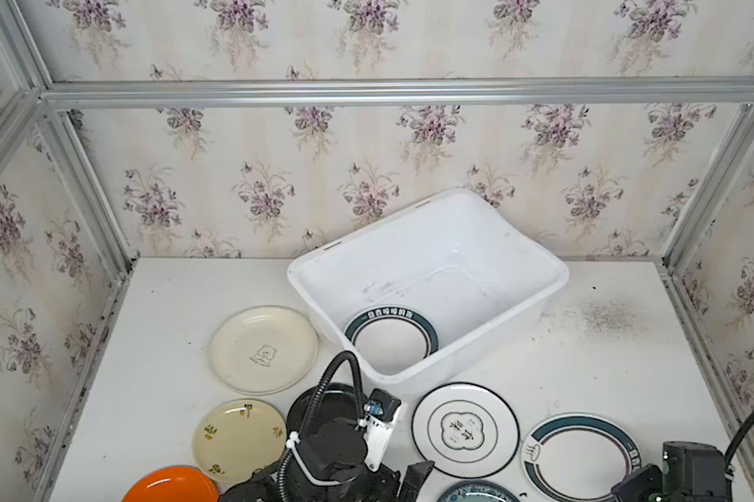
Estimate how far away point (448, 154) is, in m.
1.124
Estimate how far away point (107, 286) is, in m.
1.226
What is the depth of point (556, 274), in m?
1.035
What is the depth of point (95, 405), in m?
1.013
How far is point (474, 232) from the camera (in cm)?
112.3
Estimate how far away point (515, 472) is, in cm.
92.3
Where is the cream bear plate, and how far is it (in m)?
(259, 349), 1.081 m
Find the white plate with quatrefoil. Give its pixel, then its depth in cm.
(466, 430), 97.3 cm
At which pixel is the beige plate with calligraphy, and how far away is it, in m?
(231, 435), 0.970 m
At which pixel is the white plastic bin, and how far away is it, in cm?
(456, 259), 123.5 cm
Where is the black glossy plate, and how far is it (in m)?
(332, 422), 0.619 m
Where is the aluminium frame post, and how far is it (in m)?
(70, 146), 1.028 m
